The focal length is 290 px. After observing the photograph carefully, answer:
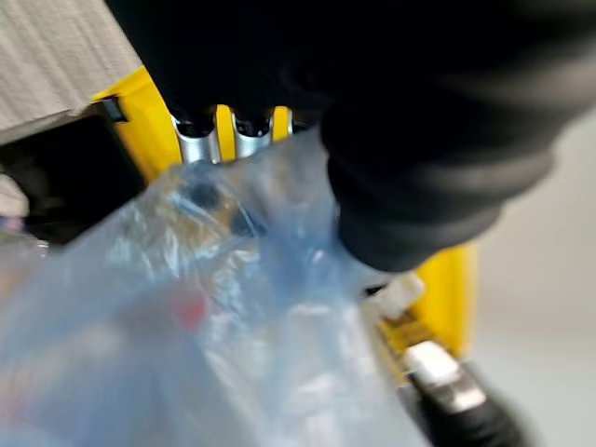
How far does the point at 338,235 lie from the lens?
0.08 m

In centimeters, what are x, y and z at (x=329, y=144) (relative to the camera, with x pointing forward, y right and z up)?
(5.8, 0.5, 1.9)

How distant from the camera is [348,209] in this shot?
67 mm

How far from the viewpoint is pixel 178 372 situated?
0.09 metres

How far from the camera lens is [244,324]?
3.57 inches

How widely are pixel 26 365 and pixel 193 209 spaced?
0.07 m

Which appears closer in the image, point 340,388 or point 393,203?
point 393,203

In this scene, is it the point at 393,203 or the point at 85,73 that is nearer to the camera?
the point at 393,203

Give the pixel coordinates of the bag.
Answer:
[233, 326]

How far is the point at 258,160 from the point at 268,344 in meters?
0.06

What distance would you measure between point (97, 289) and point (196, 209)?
4.5 cm

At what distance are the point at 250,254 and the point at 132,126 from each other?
8.15 inches

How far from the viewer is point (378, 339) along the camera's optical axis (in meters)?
0.12

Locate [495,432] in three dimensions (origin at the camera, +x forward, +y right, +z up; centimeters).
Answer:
(14.9, 9.9, -9.9)

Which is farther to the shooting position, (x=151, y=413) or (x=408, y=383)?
(x=408, y=383)

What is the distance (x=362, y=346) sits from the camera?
3.76 inches

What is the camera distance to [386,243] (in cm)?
6.7

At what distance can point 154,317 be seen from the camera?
3.74 inches
